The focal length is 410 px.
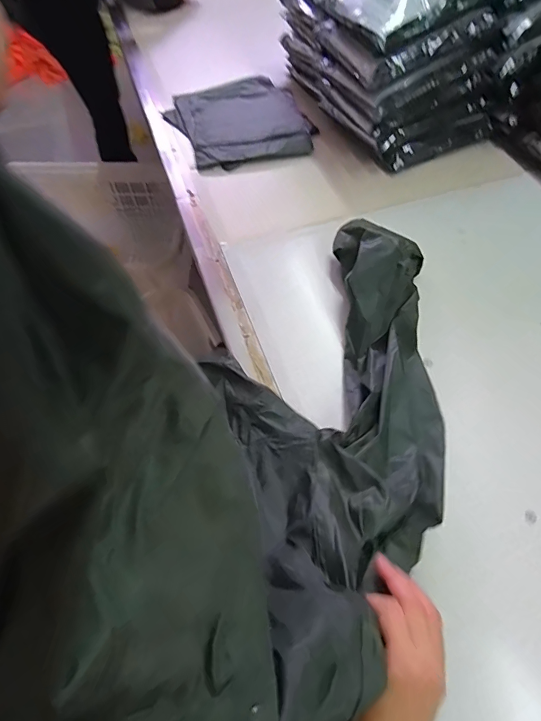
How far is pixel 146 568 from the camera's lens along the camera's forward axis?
0.16 metres

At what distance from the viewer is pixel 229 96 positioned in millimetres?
1078

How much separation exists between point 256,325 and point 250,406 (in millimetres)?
174

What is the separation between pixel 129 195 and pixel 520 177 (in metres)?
1.40

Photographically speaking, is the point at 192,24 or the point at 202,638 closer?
the point at 202,638

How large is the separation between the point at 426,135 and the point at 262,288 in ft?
1.75

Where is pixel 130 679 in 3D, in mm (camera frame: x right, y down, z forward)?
(-52, 119, 154)

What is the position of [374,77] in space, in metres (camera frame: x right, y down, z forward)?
(0.202, -0.550, 0.804)

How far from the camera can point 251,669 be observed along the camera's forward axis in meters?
0.24

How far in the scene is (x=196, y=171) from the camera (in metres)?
0.93

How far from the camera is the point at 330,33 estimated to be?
2.884 feet

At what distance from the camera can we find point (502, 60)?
0.85m

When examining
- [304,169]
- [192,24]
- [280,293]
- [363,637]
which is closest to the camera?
[363,637]

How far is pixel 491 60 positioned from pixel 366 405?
81.3 centimetres

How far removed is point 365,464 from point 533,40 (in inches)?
36.70

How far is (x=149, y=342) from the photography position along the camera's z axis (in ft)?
0.48

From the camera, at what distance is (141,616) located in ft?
0.49

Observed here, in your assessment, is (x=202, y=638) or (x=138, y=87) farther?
(x=138, y=87)

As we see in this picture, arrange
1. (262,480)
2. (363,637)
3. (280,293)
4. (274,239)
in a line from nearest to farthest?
1. (363,637)
2. (262,480)
3. (280,293)
4. (274,239)

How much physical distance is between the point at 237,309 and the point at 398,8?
65.3 centimetres

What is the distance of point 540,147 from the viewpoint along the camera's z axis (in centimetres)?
88.8

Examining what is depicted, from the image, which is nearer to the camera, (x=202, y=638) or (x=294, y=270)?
(x=202, y=638)

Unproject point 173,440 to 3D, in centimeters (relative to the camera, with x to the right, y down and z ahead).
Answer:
(-4.1, 3.4, 17.7)
